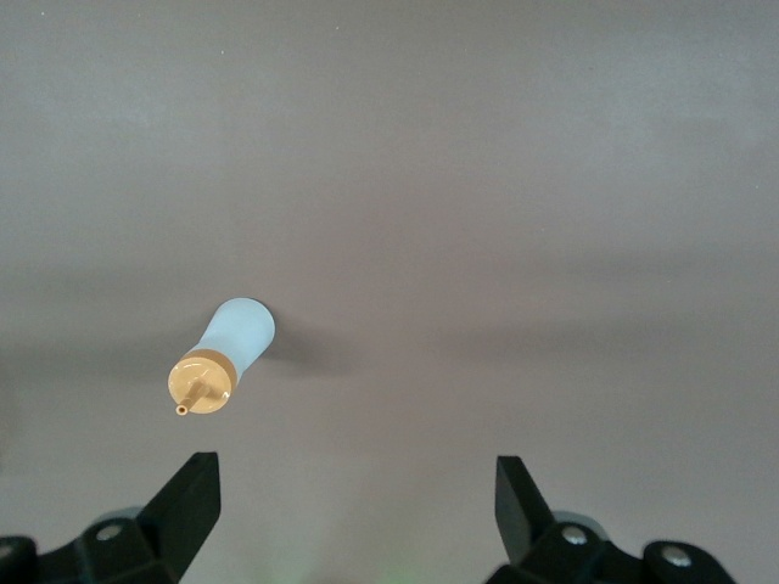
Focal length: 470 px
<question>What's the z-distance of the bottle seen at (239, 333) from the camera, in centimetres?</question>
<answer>Somewhere near 45.6 centimetres.</answer>
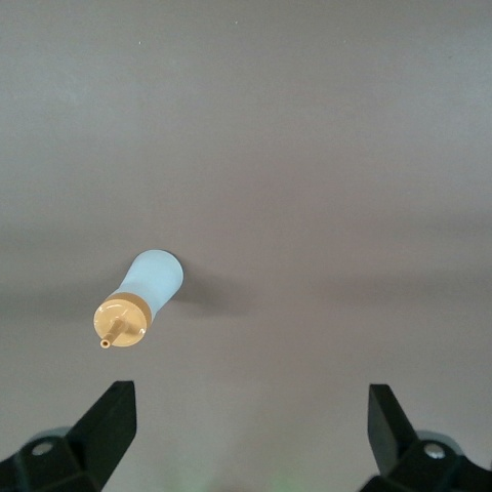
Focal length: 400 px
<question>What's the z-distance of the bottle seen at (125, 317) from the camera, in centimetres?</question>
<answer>Somewhere near 39.2 centimetres.</answer>
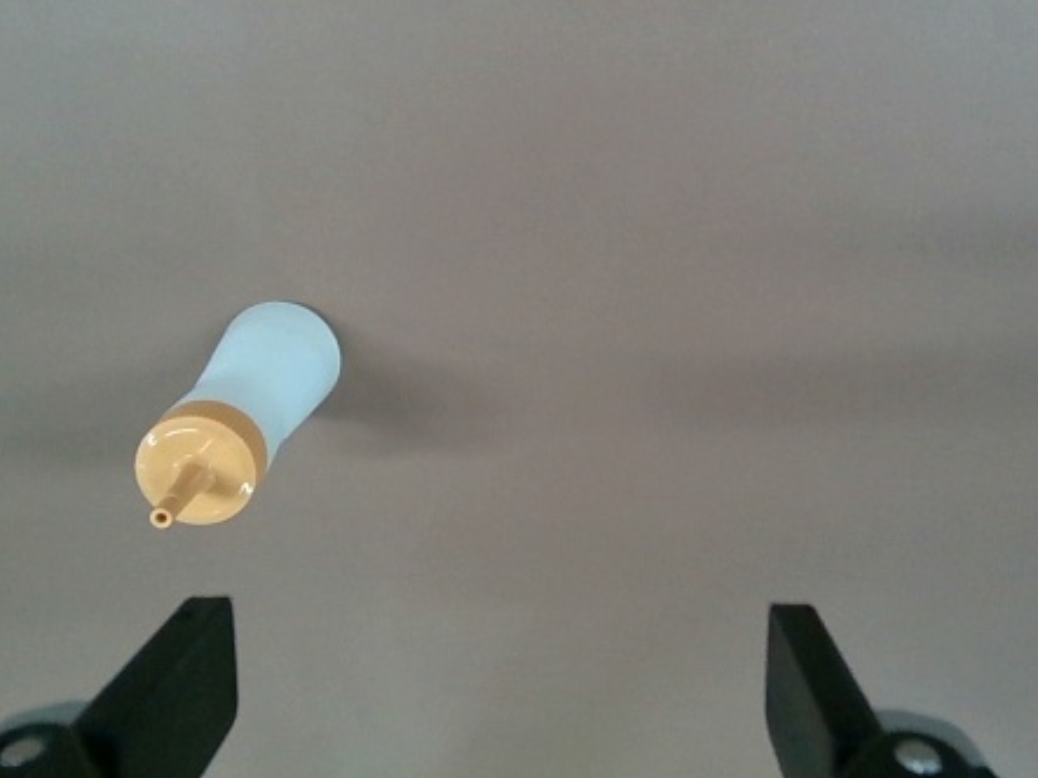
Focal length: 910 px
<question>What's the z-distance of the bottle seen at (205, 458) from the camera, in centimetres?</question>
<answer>Somewhere near 39.2 centimetres.</answer>
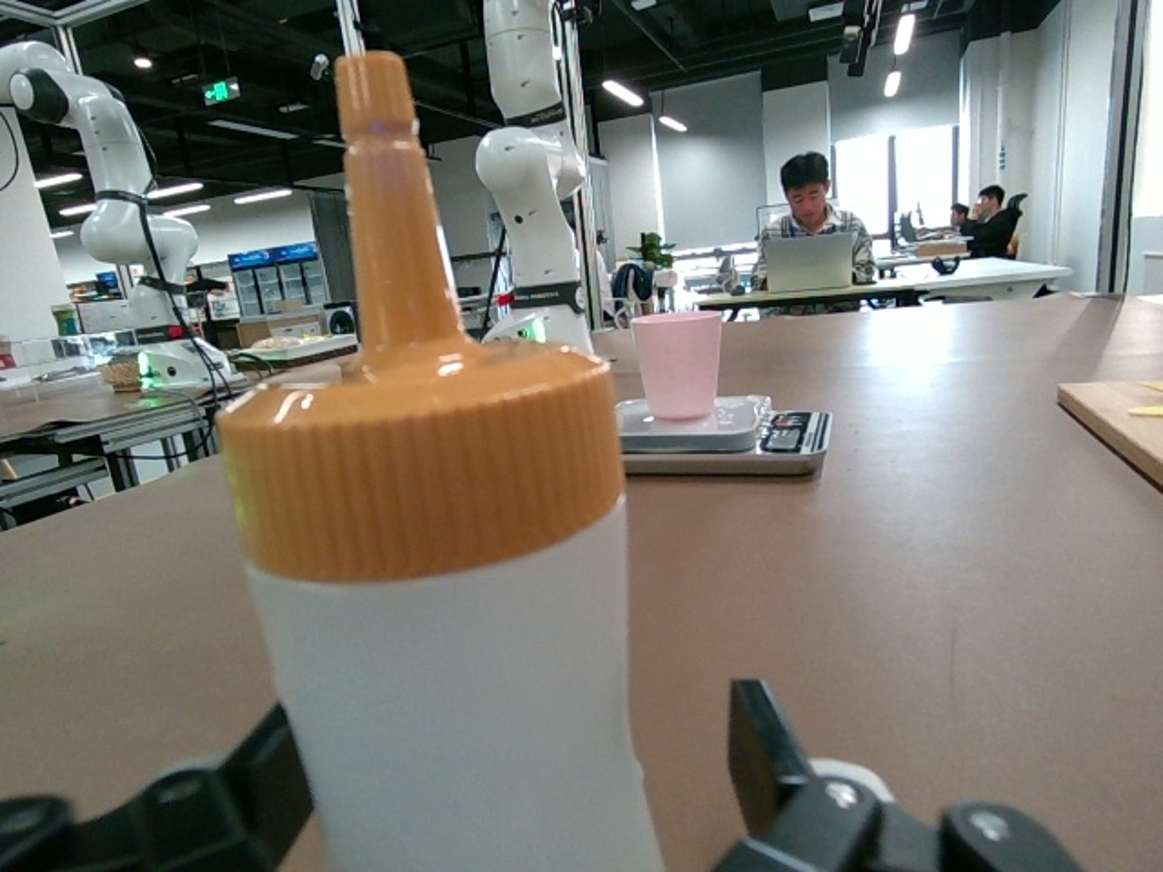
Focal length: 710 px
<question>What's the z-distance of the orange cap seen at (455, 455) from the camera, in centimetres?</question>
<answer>Somewhere near 9.1 centimetres.</answer>
